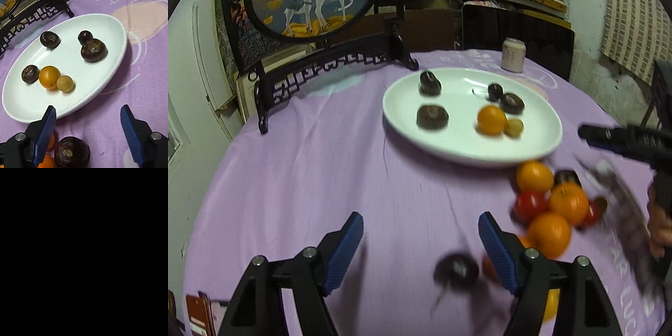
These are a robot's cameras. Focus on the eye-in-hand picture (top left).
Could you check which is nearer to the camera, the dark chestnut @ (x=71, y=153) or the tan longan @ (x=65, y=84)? The dark chestnut.
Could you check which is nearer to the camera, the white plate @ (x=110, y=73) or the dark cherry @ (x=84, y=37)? The white plate.
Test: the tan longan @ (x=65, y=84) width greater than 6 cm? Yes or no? No.
